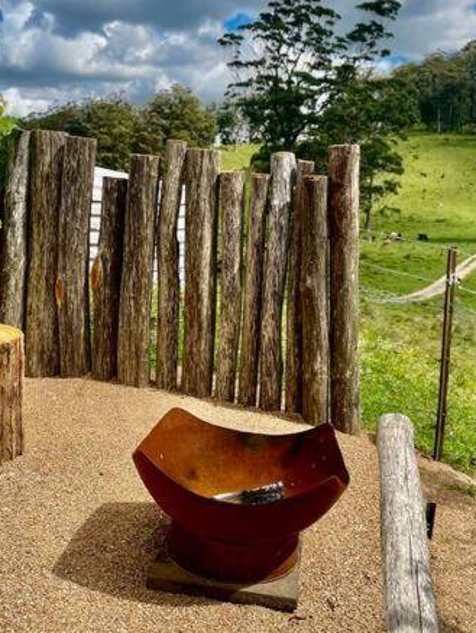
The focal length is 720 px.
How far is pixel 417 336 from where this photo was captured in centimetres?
1146

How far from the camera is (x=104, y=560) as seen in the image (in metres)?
3.24

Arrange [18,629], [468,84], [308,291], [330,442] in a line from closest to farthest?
[18,629], [330,442], [308,291], [468,84]

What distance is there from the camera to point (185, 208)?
546cm

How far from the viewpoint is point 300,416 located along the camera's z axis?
5357 mm

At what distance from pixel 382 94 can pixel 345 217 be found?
25010mm

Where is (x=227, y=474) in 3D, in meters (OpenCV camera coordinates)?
(-0.05, 0.77, 3.47)

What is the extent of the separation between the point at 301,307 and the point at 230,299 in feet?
1.83

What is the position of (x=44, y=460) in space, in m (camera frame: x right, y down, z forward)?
(-1.12, 0.83, 4.11)

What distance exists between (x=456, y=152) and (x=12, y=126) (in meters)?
55.9

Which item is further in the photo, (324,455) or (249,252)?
(249,252)

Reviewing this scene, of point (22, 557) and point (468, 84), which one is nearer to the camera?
point (22, 557)

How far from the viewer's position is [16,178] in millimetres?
5323

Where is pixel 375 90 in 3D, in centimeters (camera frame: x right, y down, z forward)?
(533, -879, 2835)

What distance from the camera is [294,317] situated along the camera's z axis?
5355 mm

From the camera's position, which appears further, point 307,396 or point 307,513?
point 307,396

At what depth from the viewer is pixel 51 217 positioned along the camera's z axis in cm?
539

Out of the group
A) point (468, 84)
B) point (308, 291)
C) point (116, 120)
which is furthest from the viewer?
point (468, 84)

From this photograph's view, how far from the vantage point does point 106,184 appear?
216 inches

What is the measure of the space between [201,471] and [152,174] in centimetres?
269

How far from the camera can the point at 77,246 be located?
5.43m

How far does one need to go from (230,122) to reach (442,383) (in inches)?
1897

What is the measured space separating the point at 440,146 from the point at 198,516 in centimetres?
6088
